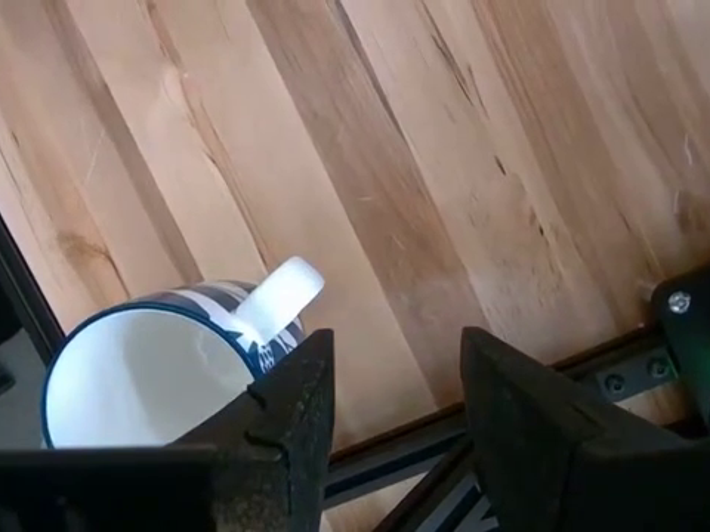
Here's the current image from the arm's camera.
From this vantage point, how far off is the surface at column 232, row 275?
267 mm, roughly.

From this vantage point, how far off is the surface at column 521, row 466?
75 mm, roughly.

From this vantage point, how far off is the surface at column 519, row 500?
76 mm, roughly.

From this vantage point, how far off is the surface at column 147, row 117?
261 mm, roughly.

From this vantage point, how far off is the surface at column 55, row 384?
169 mm, roughly.

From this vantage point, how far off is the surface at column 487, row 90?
240 mm, roughly.

